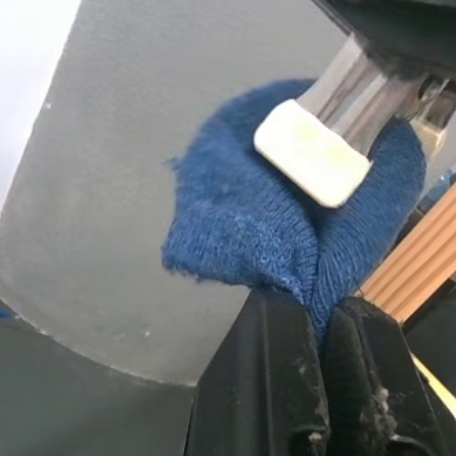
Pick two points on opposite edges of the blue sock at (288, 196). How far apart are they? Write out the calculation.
Actual size: about 4.6 cm
Edges: (187, 149), (391, 244)
Apparent size = sqrt((391 - 187)^2 + (244 - 149)^2) = 225 px
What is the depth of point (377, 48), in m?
0.09
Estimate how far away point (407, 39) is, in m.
0.08
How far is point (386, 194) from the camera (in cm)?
10.2
